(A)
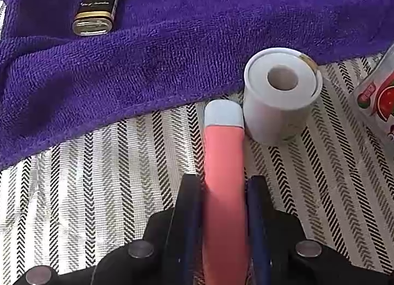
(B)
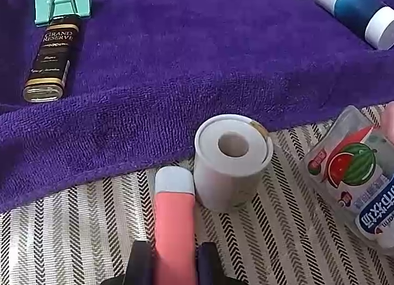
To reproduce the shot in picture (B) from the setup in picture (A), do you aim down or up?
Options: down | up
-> up
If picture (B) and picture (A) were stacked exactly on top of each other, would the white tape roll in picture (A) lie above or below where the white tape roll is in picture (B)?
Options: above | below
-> above
